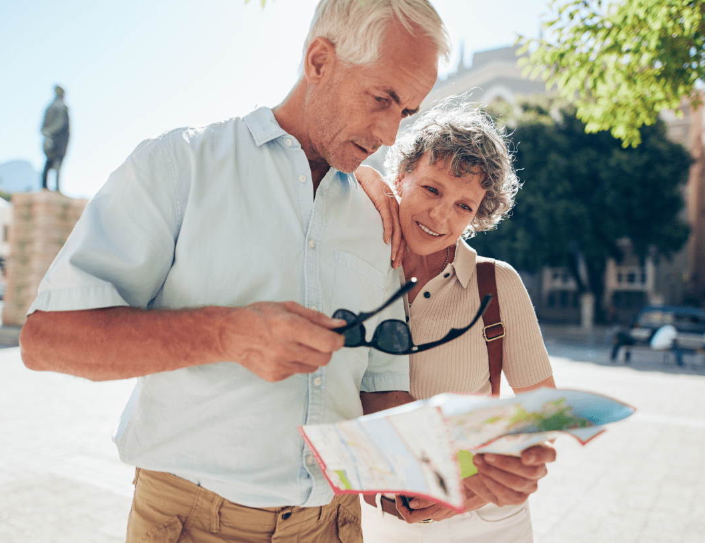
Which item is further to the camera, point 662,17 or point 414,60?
point 662,17

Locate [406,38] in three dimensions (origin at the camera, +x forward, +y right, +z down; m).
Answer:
(1.42, 0.13, -0.56)

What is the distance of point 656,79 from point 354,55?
3.51 meters

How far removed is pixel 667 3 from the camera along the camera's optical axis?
3.87m

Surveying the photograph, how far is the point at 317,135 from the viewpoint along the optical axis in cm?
151

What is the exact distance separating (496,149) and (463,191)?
0.20 metres

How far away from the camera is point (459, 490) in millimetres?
1057

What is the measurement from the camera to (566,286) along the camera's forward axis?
120ft

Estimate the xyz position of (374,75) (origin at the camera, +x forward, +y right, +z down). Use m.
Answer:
(1.42, 0.05, -0.47)

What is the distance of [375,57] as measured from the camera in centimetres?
141

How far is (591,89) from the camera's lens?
15.1 feet

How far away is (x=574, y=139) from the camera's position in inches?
1023

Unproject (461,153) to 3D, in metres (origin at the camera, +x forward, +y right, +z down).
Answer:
(1.98, 0.37, -0.39)

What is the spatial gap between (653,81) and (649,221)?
2354 cm

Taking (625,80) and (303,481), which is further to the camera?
(625,80)

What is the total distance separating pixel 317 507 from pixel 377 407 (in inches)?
12.5

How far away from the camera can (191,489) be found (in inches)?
52.0

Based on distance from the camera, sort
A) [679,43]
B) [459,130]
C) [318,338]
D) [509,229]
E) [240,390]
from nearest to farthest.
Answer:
1. [318,338]
2. [240,390]
3. [459,130]
4. [679,43]
5. [509,229]

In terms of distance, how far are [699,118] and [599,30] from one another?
38.9 meters

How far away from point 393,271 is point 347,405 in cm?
50

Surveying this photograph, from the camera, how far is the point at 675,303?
32402 mm

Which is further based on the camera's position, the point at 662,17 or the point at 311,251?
the point at 662,17

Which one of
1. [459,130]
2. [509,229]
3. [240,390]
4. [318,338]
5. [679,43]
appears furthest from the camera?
[509,229]
